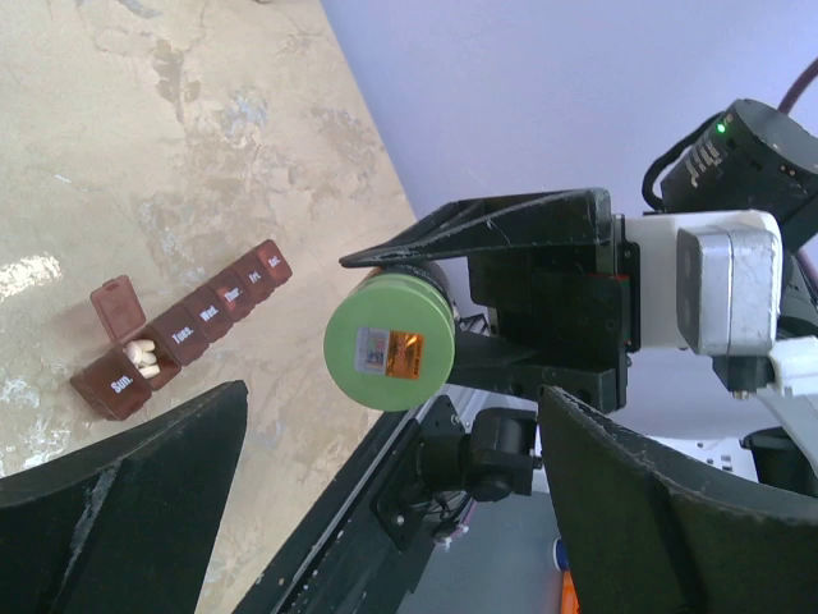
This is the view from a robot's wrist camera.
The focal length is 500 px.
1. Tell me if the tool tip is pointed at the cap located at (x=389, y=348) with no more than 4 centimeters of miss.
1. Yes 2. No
1
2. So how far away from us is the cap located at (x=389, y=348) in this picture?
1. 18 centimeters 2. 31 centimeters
1
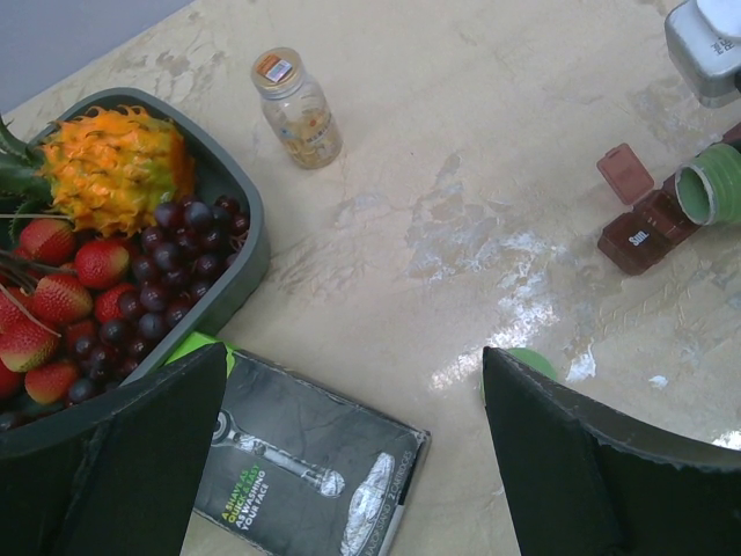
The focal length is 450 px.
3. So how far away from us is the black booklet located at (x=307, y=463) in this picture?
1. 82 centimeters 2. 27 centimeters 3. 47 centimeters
2
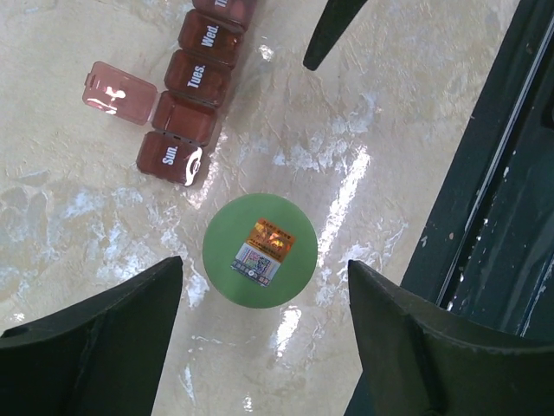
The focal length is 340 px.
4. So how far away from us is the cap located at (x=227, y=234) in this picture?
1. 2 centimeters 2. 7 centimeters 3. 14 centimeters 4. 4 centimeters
3
